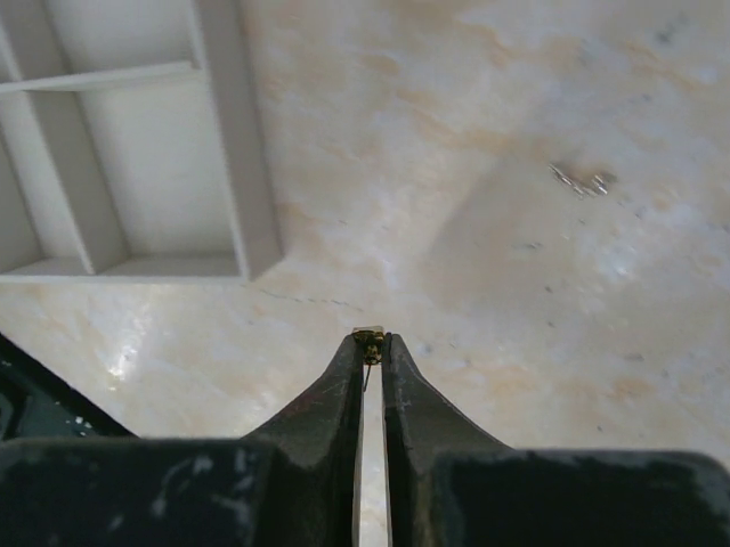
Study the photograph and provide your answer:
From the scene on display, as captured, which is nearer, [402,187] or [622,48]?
[622,48]

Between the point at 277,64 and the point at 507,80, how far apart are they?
8.6 centimetres

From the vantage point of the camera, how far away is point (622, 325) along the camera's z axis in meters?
0.184

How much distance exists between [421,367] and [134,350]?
0.157 meters

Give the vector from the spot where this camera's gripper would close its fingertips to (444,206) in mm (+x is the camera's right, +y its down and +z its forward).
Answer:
(27, -47, 41)

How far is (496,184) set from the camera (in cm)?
18.1

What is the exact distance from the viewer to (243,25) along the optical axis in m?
0.189

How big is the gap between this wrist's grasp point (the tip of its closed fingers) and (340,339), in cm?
7.9

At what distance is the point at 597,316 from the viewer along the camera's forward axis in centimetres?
18.6

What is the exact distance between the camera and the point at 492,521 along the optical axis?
1.19 inches

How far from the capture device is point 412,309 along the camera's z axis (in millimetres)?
209

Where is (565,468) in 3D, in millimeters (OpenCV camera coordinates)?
(13, 13, 32)

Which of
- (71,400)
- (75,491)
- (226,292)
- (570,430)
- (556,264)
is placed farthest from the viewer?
(71,400)

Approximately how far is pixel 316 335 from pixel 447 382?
0.063 m

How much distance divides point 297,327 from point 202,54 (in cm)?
12.0

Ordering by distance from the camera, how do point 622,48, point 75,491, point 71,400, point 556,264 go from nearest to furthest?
point 75,491 < point 622,48 < point 556,264 < point 71,400

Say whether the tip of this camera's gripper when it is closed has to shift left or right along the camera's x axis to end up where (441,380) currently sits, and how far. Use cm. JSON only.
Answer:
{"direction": "right", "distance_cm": 3.1}

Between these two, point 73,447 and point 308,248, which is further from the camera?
point 308,248

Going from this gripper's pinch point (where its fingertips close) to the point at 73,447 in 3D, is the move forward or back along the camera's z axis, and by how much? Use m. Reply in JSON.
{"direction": "back", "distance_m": 0.114}

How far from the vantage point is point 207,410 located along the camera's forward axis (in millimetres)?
268

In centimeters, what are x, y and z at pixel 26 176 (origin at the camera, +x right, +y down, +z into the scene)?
(-16.2, -4.7, 24.3)

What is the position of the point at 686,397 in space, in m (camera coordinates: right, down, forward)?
(0.127, 0.049, 0.186)

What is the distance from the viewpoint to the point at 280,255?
0.218 metres

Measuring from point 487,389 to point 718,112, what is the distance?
0.133 m

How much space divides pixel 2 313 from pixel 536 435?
0.297 meters

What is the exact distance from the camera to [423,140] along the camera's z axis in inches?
7.22

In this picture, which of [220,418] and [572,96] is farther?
[220,418]
